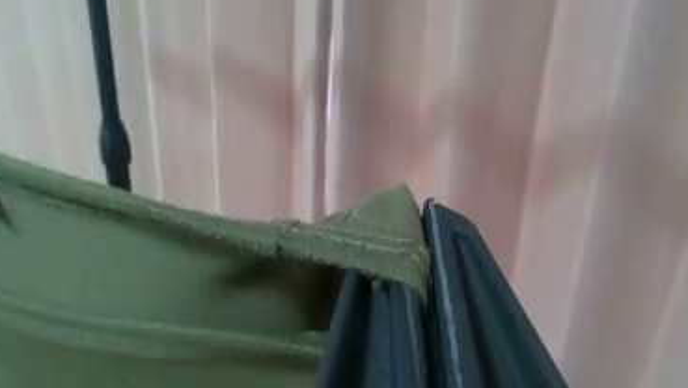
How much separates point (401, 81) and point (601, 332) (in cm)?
39.8

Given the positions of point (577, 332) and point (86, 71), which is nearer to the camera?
point (577, 332)

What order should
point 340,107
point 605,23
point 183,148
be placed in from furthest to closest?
point 183,148 → point 340,107 → point 605,23

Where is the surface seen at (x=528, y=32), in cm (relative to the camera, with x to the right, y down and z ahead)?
(19.4, -16.8, 64.5)

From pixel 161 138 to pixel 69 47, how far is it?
0.21 metres

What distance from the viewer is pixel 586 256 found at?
2.331 ft

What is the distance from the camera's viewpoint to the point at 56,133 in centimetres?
110.5

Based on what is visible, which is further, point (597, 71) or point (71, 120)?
point (71, 120)

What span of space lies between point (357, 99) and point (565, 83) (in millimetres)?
249

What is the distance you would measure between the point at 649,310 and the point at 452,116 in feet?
1.07

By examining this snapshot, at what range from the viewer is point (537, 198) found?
2.362 ft

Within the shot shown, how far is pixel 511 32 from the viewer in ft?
2.14

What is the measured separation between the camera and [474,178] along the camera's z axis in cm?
73.4

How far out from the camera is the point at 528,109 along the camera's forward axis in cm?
67.2

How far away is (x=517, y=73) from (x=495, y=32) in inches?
1.96

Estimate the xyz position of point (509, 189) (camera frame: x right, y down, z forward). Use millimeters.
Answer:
(196, -5, 714)

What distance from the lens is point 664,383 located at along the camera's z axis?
70.9 cm

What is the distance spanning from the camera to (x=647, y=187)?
2.121 ft

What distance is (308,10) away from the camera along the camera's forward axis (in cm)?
78.6

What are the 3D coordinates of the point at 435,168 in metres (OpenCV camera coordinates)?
(0.115, -0.030, 0.770)

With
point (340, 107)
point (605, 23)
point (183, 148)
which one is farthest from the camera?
point (183, 148)

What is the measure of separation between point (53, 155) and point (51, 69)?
0.579 feet

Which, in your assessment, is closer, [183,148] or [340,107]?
[340,107]
